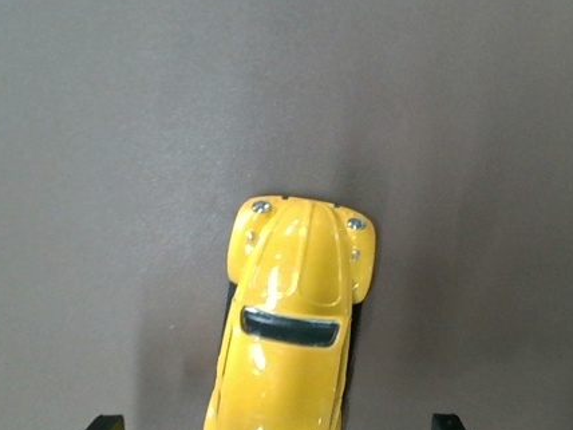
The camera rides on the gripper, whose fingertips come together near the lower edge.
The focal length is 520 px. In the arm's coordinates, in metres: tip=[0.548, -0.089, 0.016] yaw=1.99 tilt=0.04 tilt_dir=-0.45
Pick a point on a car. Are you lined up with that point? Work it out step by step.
Car: at (288, 351)
Where the gripper would land: (279, 425)
Offset right in the image ≈ 0.003 m
Offset up in the image ≈ 0.027 m
Image right, in the arm's axes = (cos(yaw), sin(yaw)) = (cos(1.99), sin(1.99)) = (-0.407, 0.913)
Image up, in the arm's axes = (-sin(yaw), cos(yaw)) = (-0.913, -0.407)
Move = offset right * image right + offset up * image up = 0.003 * (-0.407, 0.913) + 0.027 * (-0.913, -0.407) = (-0.026, -0.008) m
New position = tip + move = (0.548, -0.089) + (-0.026, -0.008) = (0.522, -0.097) m
Length of the move = sqrt((-0.026)^2 + (-0.008)^2) = 0.027 m
Lined up (within 0.02 m)? 0.027 >= 0.02, so no
